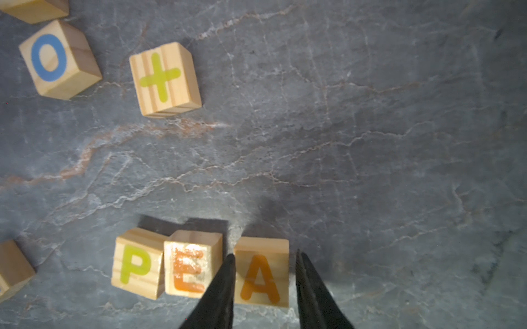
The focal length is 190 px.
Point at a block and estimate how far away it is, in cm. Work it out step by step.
Location: (163, 73)
Endpoints: (135, 87), (195, 73)
Apparent size = sqrt((195 - 135)^2 + (87 - 73)^2) = 62 px
Physical size: about 3.2 cm
Depth = focal length * physical size / apparent size = 190 * 3.2 / 62 = 9.8 cm
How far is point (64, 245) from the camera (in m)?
0.128
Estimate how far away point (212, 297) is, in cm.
7.0
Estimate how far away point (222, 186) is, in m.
0.111
